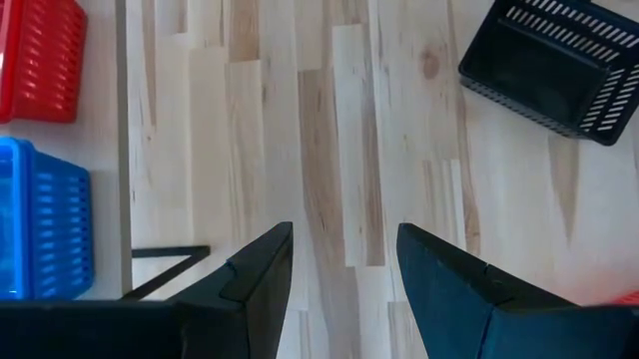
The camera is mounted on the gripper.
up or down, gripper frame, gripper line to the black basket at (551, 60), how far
0.062 metres up
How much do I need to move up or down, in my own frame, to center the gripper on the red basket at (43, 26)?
0.080 metres up
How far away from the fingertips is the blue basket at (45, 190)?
0.202 metres
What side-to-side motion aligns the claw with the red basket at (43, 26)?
0.193 metres left
